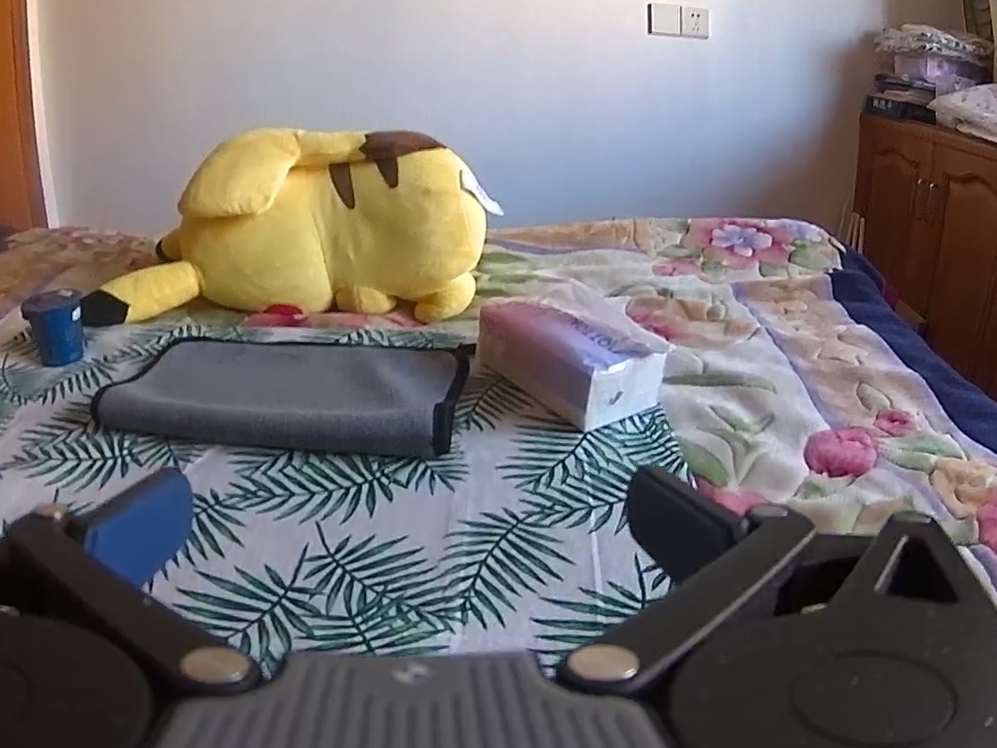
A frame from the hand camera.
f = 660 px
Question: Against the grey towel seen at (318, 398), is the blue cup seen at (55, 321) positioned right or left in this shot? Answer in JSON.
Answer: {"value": "left"}

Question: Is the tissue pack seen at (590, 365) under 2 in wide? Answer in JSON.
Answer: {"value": false}

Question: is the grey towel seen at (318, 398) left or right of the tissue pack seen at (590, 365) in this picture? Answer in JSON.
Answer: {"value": "left"}

